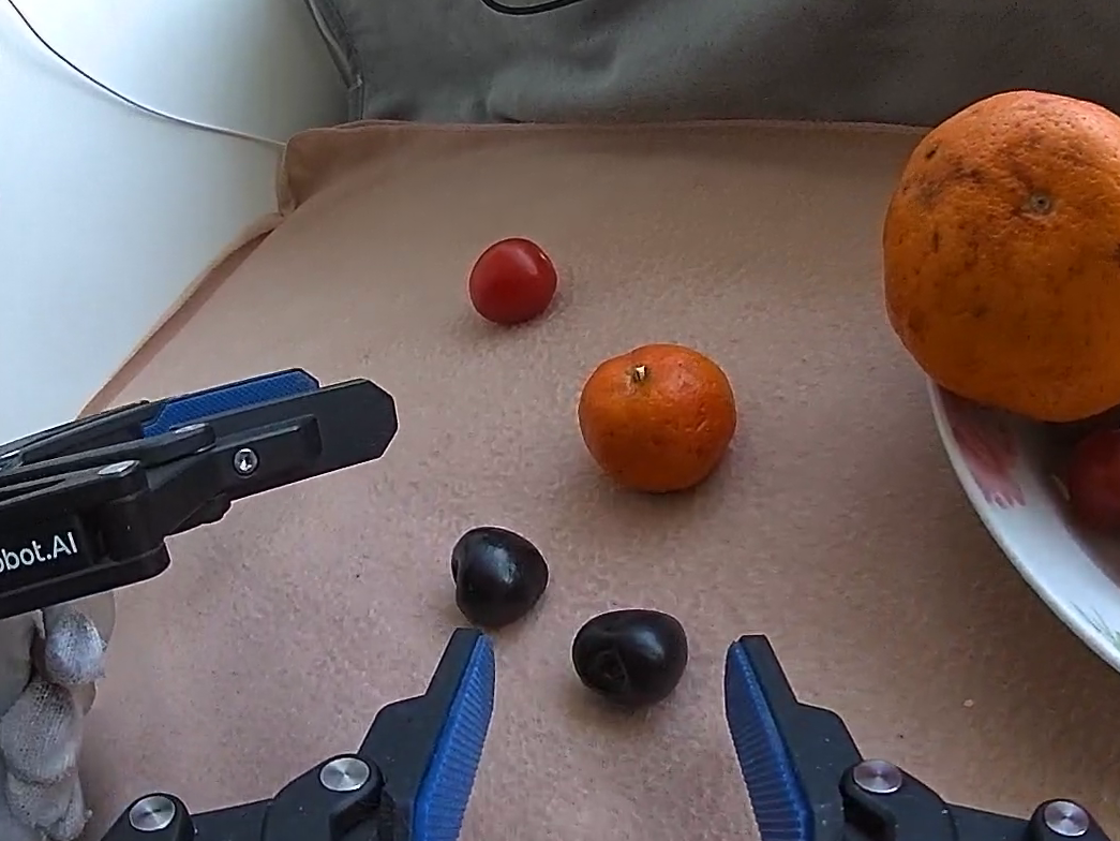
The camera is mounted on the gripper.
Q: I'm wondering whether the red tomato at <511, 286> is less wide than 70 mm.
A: yes
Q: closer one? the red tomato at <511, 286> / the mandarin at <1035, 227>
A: the mandarin
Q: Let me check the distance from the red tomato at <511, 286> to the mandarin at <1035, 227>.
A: roughly 178 mm
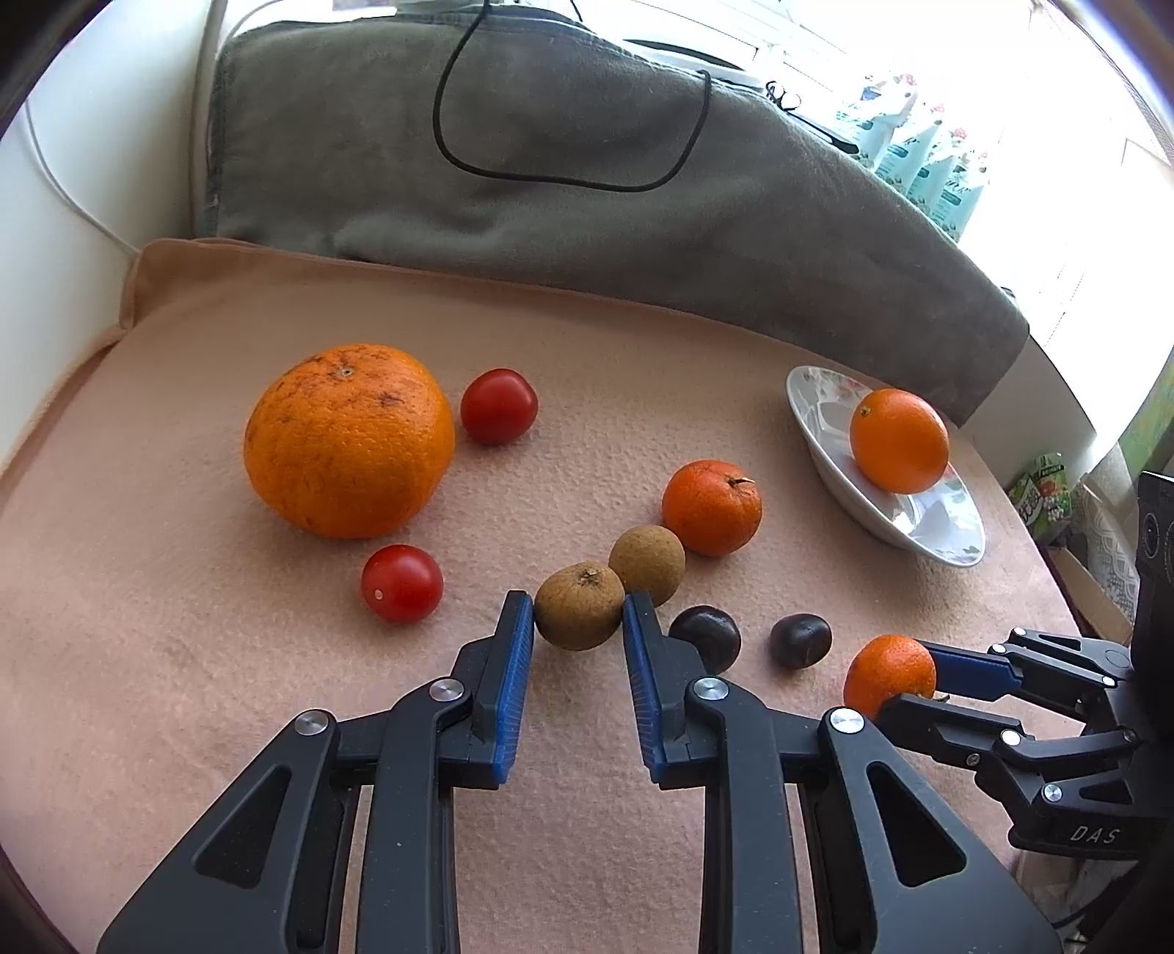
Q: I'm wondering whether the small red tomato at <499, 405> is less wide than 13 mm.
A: no
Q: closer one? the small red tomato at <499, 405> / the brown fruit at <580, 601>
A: the brown fruit
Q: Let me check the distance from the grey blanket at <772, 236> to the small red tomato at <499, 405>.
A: roughly 229 mm
